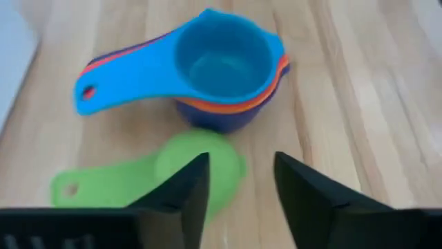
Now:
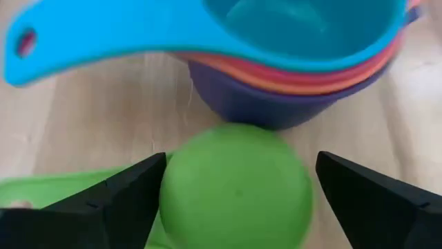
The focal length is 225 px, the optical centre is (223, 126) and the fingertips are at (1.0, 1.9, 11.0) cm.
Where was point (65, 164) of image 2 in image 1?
[95, 161]
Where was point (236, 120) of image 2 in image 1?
[200, 126]
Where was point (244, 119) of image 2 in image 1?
[205, 125]
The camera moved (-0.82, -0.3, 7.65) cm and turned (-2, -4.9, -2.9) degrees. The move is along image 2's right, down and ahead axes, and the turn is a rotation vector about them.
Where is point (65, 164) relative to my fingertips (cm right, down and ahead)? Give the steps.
Same point in image 1: (95, 161)
Lens distortion: small
With the camera's turn undone = (95, 161) rotated by (2, 4.9, 2.9) degrees = (118, 146)
Disparity in x = 118 - 65 = 53 px
Pixels from centre = 118 - 223 = -105 px
Depth = (focal length * move right - pixels from centre * move ahead) / disparity = (225 * (-0.82) - (-105) * 7.65) / 53 = (-184.5 - (-803.25)) / 53 = 618.75 / 53 = 11.7 cm
Right of the camera = (x - centre x) * depth / focal length = (65 - 223) * 11.7 / 225 = -8.2 cm
Down from the camera = (y - centre y) * depth / focal length = (164 - 126) * 11.7 / 225 = 2.0 cm
From the fingertips = (right, down, depth) - fingertips = (-8.2, 2.0, 11.7) - (1.0, 1.9, 11.0) = (-9.2, 0.1, 0.7) cm
If I closed now, would that point be between the fingertips? no
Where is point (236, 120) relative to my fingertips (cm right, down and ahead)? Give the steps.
Same point in image 1: (200, 126)
Lens distortion: small
With the camera's turn undone = (200, 126) rotated by (2, 4.9, 2.9) degrees = (220, 117)
Disparity in x = 220 - 236 = -16 px
Pixels from centre = 220 - 223 = -3 px
Depth = (focal length * move right - pixels from centre * move ahead) / disparity = (225 * (-0.82) - (-3) * 7.65) / (-16) = (-184.5 - (-22.95)) / (-16) = -161.55 / (-16) = 10.1 cm
Right of the camera = (x - centre x) * depth / focal length = (236 - 223) * 10.1 / 225 = 0.6 cm
Down from the camera = (y - centre y) * depth / focal length = (120 - 126) * 10.1 / 225 = -0.3 cm
From the fingertips = (right, down, depth) - fingertips = (0.6, -0.3, 10.1) - (1.0, 1.9, 11.0) = (-0.4, -2.2, -0.9) cm
If I closed now, would that point be between the fingertips? no
